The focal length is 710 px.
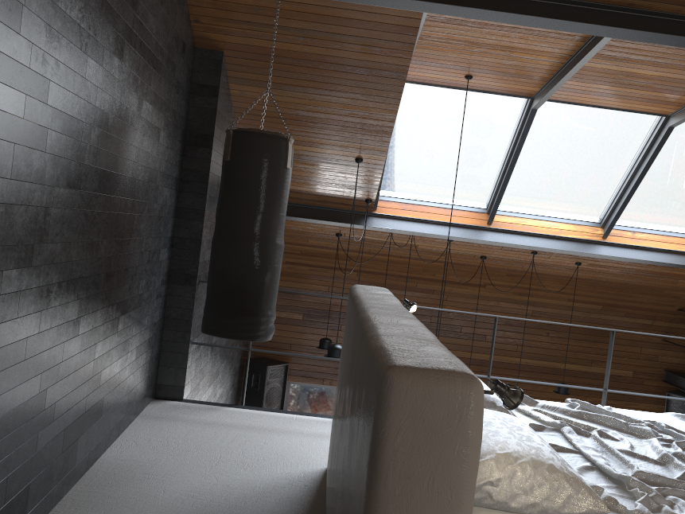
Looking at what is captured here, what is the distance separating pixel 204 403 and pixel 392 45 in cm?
297

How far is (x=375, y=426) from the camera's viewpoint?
1.62m

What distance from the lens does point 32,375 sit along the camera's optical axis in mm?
2761

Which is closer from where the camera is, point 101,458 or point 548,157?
point 101,458

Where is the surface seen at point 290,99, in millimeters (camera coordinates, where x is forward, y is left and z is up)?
(5774, 423, 1286)

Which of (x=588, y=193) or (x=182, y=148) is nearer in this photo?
(x=182, y=148)

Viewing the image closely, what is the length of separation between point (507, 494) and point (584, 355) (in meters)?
8.57

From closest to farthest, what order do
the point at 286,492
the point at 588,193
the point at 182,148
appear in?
the point at 286,492 → the point at 182,148 → the point at 588,193

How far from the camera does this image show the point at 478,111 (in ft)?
22.6

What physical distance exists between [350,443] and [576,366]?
859 cm

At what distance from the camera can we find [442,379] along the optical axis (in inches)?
63.3

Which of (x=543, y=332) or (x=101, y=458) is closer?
(x=101, y=458)

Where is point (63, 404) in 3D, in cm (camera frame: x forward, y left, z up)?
(318, 125, -66)

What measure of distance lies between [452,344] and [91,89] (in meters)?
7.73

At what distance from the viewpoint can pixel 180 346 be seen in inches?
209

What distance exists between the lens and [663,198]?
758 centimetres

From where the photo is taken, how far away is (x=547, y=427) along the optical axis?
3140mm

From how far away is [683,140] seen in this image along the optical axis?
694 centimetres

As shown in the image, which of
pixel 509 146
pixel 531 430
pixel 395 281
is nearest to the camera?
pixel 531 430

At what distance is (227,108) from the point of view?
18.7ft

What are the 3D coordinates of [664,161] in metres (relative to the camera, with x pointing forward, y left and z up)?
(7.17, -3.30, 0.98)

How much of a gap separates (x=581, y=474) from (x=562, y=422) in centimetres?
68

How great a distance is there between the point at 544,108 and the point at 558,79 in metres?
0.91
